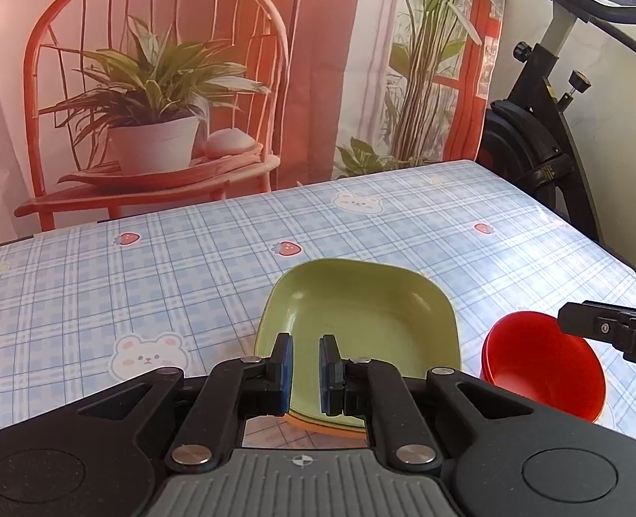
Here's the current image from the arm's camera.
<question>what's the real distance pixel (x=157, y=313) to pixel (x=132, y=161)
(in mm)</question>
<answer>277</answer>
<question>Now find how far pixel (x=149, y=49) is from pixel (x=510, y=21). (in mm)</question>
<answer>948</answer>
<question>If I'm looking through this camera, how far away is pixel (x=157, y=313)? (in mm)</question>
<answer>278</answer>
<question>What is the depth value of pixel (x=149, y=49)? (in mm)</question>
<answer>374</answer>
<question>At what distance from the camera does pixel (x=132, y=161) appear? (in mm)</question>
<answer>455</answer>
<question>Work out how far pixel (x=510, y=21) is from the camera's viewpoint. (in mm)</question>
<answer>800</answer>
